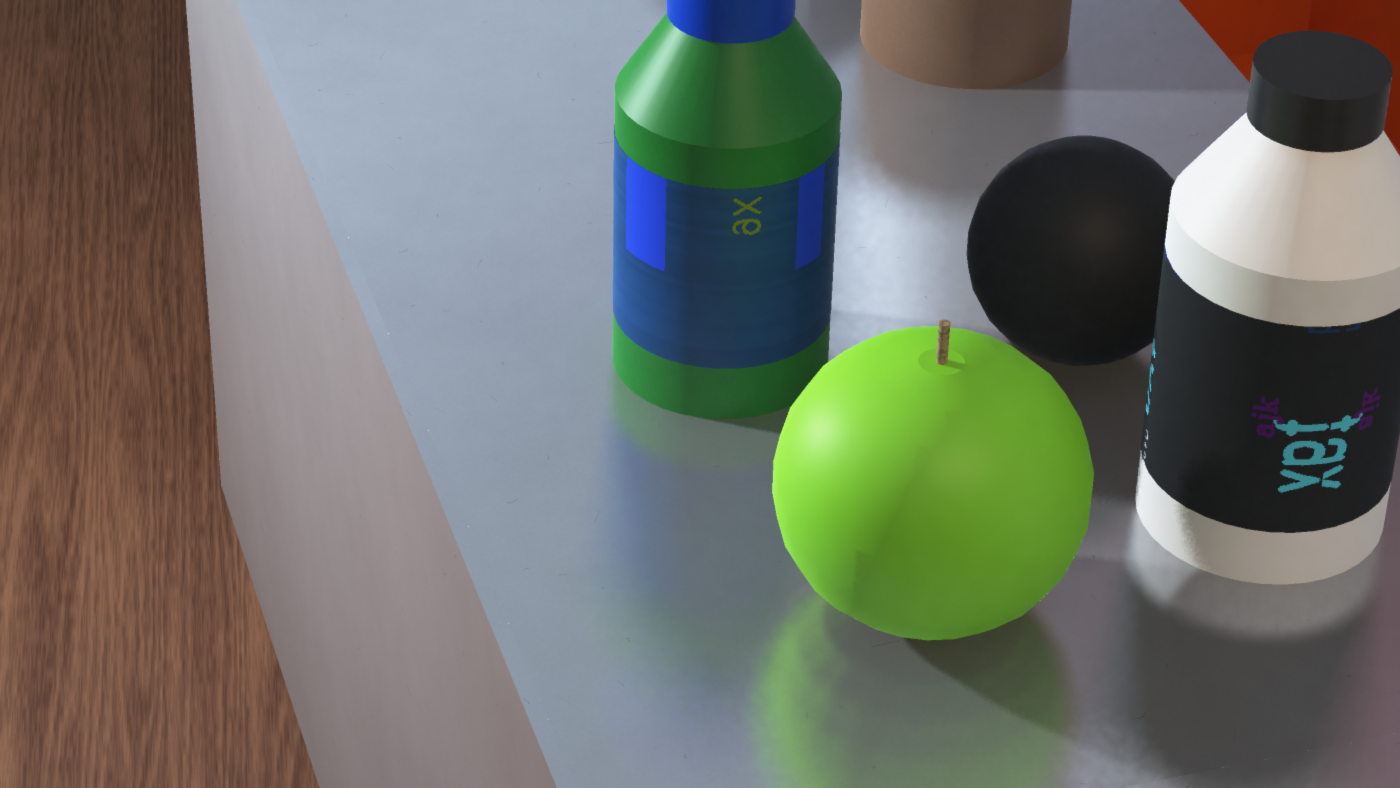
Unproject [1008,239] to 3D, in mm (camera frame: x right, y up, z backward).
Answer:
(74, 37, -835)

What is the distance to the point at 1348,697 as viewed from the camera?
762 millimetres

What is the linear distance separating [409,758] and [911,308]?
7.06 inches

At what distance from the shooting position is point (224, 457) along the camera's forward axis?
1206 millimetres

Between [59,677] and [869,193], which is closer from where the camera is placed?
[869,193]

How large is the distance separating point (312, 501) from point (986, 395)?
0.326 meters

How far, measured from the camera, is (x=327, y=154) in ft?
3.079

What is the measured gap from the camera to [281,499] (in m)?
1.080

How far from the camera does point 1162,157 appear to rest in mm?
946

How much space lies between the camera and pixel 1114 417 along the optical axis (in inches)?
33.31

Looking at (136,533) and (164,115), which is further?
(164,115)

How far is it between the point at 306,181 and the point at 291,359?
9.3 centimetres

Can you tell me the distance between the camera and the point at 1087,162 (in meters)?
0.835

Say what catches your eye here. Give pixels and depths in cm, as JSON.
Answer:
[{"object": "ball", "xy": [1072, 249], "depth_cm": 82.7}]

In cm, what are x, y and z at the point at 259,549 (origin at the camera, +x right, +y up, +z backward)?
(-14.7, -5.2, -115.2)

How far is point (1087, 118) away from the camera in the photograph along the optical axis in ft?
3.158

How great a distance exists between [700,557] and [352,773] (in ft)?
0.849

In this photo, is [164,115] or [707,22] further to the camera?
[164,115]
